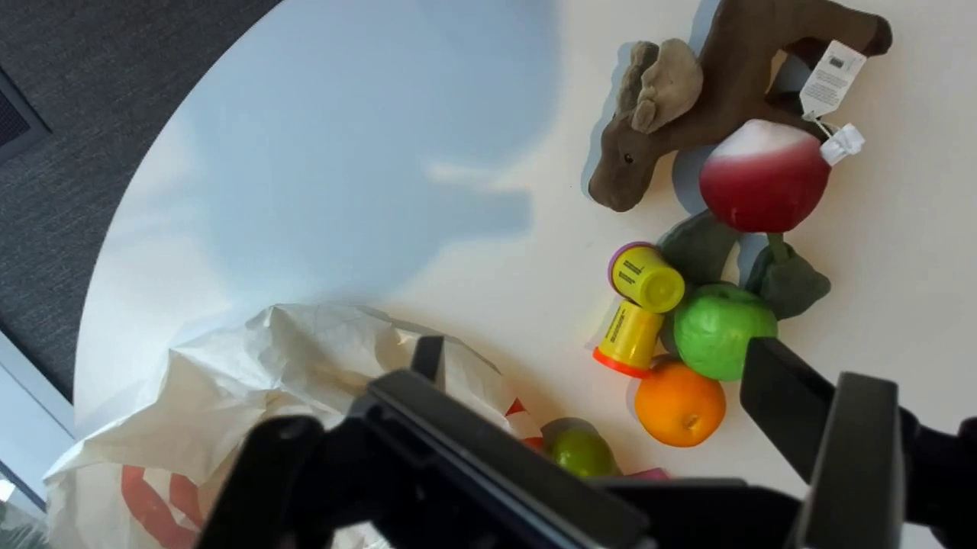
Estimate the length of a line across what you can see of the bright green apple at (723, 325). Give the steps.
True size ≈ 7.6 cm
Endpoints: (689, 366), (751, 293)
Apparent size = √((751 - 689)² + (366 - 293)²) = 96 px
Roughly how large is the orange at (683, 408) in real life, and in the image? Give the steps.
True size ≈ 7.1 cm
Endpoints: (639, 385), (717, 426)
Apparent size = √((717 - 639)² + (426 - 385)²) = 88 px
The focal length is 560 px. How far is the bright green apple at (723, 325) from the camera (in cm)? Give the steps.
Distance from the camera = focal length × true size / apparent size = 560 × 7.6 / 96 = 44.3 cm
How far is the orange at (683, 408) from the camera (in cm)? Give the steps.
Distance from the camera = focal length × true size / apparent size = 560 × 7.1 / 88 = 45.2 cm
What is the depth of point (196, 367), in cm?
40.4
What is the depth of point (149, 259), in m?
0.444
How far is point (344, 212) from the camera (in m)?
0.446
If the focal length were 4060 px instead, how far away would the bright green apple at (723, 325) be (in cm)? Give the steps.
Distance from the camera = focal length × true size / apparent size = 4060 × 7.6 / 96 = 321.4 cm
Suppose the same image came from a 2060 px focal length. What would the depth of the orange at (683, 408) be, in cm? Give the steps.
Distance from the camera = focal length × true size / apparent size = 2060 × 7.1 / 88 = 166.2 cm
